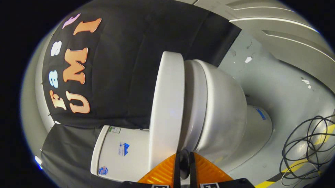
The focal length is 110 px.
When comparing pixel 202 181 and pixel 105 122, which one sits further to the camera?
pixel 105 122

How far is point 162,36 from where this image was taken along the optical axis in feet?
2.686

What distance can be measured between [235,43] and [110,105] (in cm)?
145.5

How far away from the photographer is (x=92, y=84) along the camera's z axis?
1.011 meters

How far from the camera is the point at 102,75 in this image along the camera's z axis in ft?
3.175

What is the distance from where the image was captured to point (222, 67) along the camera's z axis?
89.0 cm

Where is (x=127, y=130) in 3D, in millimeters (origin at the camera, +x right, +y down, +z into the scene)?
(-243, 233, 605)

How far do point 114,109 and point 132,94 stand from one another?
0.367m

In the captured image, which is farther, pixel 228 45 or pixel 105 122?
pixel 105 122

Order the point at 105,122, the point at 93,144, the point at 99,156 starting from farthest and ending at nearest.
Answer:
the point at 105,122
the point at 93,144
the point at 99,156

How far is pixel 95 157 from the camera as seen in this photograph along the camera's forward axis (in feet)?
1.249

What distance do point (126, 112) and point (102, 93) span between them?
0.399 meters

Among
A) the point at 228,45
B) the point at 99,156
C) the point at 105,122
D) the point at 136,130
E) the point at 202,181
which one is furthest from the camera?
the point at 105,122

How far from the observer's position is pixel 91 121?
1.299 m

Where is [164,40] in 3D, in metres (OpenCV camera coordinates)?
(-0.040, -0.512, 0.843)

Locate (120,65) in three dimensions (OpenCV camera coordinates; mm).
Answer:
(-433, -308, 940)

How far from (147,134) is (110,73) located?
29.60 inches

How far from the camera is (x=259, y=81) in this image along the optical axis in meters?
0.479

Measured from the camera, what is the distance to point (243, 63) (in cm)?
63.0

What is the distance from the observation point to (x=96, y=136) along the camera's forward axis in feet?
3.898

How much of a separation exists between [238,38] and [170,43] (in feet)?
1.895

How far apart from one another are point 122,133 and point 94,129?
1.060m
